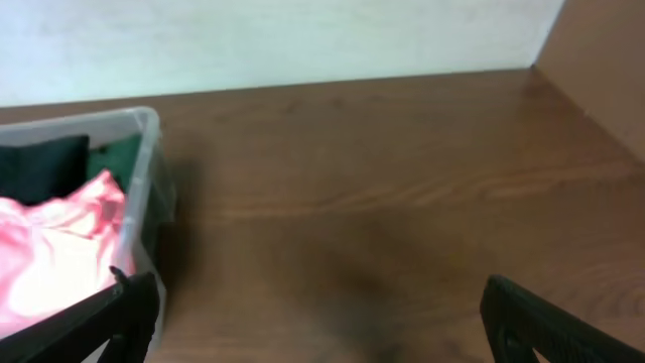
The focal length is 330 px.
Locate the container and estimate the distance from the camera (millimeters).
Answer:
(149, 160), 359 millimeters

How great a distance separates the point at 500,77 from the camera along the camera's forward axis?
0.69 m

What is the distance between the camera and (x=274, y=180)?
503 mm

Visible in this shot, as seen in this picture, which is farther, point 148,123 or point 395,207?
point 395,207

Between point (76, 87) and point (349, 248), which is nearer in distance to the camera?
point (349, 248)

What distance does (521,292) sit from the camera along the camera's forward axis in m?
0.08

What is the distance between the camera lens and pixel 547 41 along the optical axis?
2.189 ft

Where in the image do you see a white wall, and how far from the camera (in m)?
[301, 40], 0.631 m

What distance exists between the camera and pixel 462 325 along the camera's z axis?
13.76 inches

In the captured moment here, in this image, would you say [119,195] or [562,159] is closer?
[119,195]

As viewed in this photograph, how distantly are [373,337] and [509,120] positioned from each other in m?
0.47

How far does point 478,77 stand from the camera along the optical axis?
2.272 feet

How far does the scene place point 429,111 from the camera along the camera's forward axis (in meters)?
0.61

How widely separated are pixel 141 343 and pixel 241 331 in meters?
0.29

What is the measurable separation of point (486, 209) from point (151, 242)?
0.45 meters

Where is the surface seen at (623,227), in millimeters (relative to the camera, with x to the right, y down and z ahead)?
(401, 62, 427)

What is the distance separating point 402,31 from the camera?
2.086ft

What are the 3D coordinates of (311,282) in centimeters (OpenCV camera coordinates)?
(-0.9, 12.2, 38.8)

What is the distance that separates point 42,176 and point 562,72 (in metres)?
0.85
